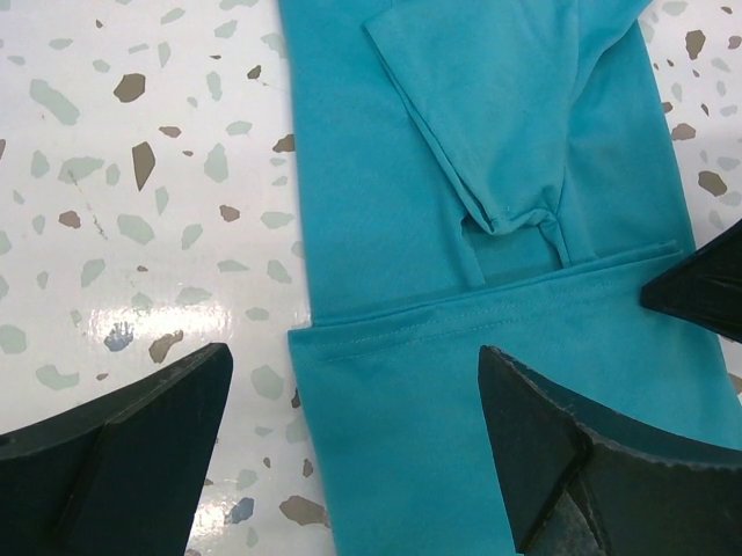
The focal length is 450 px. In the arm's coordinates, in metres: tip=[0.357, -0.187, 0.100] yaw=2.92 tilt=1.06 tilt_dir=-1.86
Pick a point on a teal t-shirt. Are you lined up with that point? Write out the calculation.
Teal t-shirt: pixel (490, 191)
Spot straight below the gripper: (340, 364)
Error right in the image ≈ 0.080 m
Error up in the image ≈ 0.093 m
Image right, in the arm's axes = (cos(yaw), sin(yaw)) = (cos(2.92), sin(2.92)) = (-0.976, 0.220)
Image up, in the arm's axes = (-sin(yaw), cos(yaw)) = (-0.220, -0.976)
Move = error right · image right + error up · image up = 0.080 · (-0.976, 0.220) + 0.093 · (-0.220, -0.976) = (-0.099, -0.073) m
New position = tip + move = (0.357, -0.187) + (-0.099, -0.073) = (0.258, -0.260) m
Length of the move = √((-0.099)² + (-0.073)²) = 0.123 m
Lined up (within 0.02 m)? 0.123 ≥ 0.02, so no
